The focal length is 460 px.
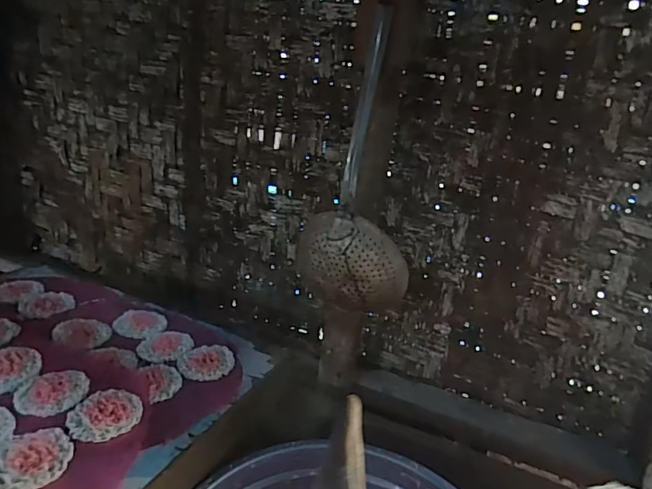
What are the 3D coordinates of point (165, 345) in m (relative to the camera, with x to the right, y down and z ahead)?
(-0.251, 0.158, 0.736)

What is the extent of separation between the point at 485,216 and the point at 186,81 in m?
0.630

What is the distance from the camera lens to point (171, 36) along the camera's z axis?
91.4 cm

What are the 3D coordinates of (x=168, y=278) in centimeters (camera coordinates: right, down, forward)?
(-36.6, 7.8, 109.3)

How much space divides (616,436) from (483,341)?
257mm

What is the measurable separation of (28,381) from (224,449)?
0.266 meters

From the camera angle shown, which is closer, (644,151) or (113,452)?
(113,452)

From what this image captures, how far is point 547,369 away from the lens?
0.793 meters

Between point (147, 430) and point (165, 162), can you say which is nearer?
point (147, 430)

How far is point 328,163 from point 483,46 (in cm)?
32.5

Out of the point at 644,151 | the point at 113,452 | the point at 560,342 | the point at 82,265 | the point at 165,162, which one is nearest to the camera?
the point at 113,452

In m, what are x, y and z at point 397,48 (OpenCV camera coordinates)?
(0.103, -0.280, 0.652)

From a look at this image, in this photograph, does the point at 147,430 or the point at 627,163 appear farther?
the point at 627,163

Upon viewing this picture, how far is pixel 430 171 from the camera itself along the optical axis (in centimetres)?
79.8

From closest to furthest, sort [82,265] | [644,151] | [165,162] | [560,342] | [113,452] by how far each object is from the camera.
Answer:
[113,452]
[644,151]
[560,342]
[165,162]
[82,265]

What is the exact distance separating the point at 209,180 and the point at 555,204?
2.158 ft

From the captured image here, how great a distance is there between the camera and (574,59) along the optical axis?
26.58 inches

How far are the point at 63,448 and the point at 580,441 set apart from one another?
76.2 centimetres

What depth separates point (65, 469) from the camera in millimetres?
504

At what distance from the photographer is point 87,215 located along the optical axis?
45.06 inches

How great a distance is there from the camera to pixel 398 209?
836 millimetres

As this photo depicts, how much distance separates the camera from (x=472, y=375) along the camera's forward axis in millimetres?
864

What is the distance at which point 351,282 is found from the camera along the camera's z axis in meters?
0.682
